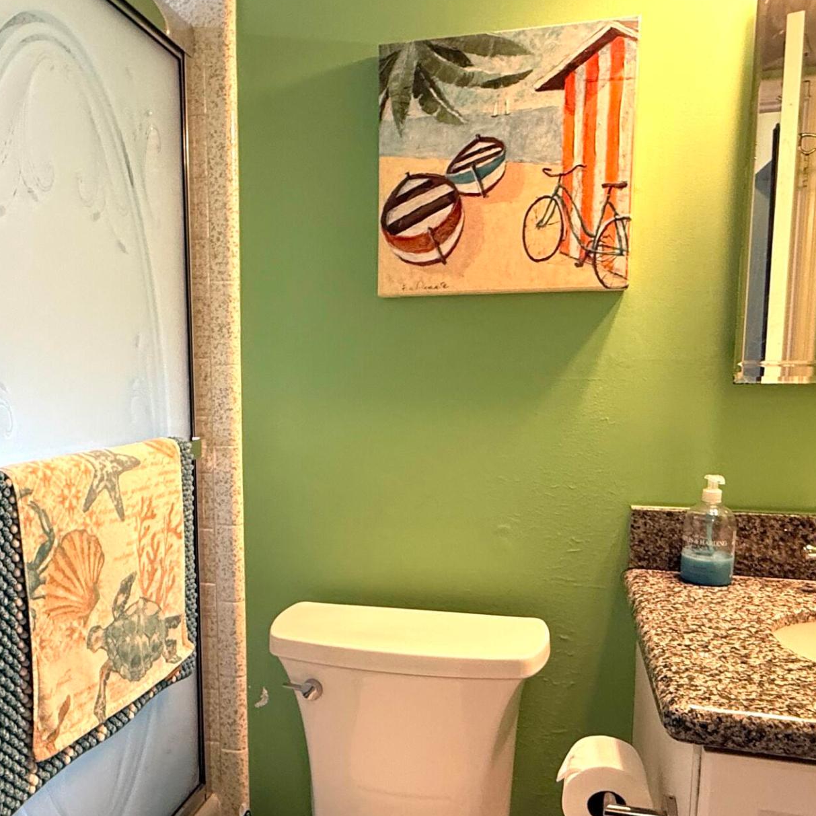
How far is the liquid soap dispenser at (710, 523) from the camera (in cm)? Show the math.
Edges: (712, 474), (705, 585)
Physical size ~ 17.5 cm
Size in pixels = sqrt((712 - 705)**2 + (585 - 474)**2) = 111 px
Focal length ~ 780 px
Distance = focal length * physical size / size in pixels = 780 * 17.5 / 111 = 123.0 cm
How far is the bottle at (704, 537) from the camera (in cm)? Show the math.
Edges: (713, 474), (705, 585)
Physical size ~ 17.6 cm
Size in pixels = sqrt((713 - 705)**2 + (585 - 474)**2) = 111 px
Distance = focal length * physical size / size in pixels = 780 * 17.6 / 111 = 123.7 cm
